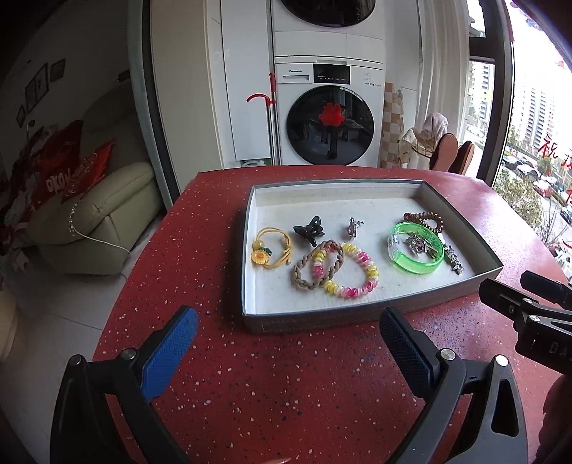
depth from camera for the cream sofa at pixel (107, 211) 0.638 m
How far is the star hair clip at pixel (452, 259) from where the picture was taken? 0.215 m
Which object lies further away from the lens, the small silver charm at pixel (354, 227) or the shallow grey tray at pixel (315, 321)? the small silver charm
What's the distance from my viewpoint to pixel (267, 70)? 0.887 m
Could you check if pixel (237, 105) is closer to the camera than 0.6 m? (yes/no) no
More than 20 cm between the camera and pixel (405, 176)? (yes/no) yes
